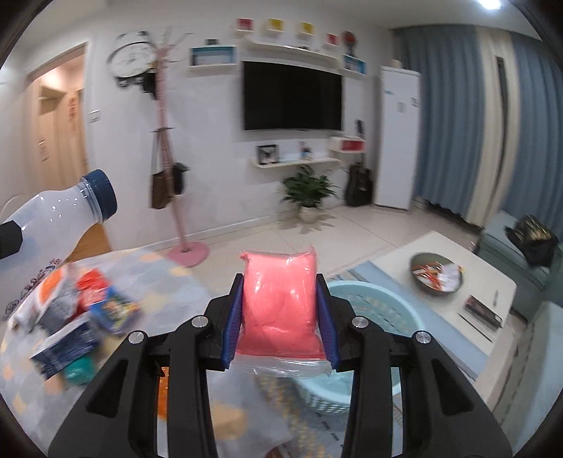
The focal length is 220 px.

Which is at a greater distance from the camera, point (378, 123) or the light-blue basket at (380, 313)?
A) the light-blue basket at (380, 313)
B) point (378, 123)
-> B
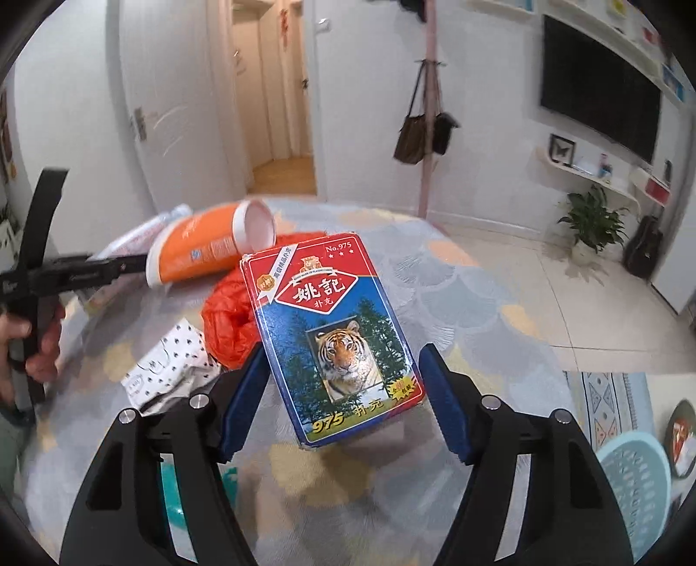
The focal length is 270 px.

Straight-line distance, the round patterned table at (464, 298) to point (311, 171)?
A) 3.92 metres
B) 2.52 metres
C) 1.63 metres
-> B
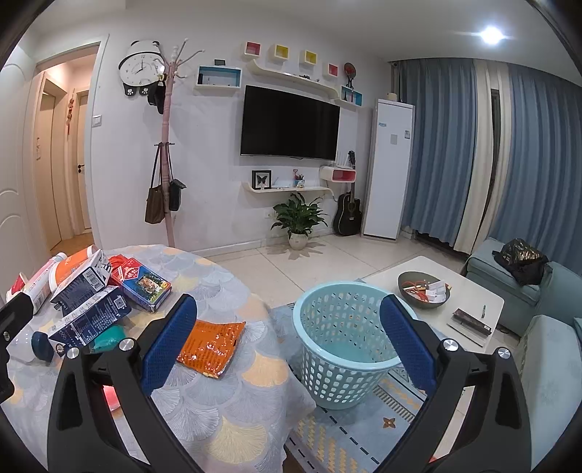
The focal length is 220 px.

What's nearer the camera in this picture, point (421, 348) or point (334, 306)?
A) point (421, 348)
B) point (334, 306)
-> A
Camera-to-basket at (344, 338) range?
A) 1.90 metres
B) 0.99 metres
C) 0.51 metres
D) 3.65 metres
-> C
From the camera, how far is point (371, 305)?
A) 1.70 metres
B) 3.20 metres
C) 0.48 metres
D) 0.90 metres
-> C
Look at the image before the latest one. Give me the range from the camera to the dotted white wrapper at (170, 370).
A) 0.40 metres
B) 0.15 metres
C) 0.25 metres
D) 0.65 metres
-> B
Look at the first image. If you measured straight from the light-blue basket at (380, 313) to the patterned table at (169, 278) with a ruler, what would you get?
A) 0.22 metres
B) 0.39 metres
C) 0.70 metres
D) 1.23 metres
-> B
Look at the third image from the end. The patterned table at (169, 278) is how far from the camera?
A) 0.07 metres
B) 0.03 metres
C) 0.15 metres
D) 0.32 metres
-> D
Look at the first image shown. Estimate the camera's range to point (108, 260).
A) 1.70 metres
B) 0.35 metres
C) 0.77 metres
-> B
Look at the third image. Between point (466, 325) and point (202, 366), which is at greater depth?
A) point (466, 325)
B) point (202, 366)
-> A
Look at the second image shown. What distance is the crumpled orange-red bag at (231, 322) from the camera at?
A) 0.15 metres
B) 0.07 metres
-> A
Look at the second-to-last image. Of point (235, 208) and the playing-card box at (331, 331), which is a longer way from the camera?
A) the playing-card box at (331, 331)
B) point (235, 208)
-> B
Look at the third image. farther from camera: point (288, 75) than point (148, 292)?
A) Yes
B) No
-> A
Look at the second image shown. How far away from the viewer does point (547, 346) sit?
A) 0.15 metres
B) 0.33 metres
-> A
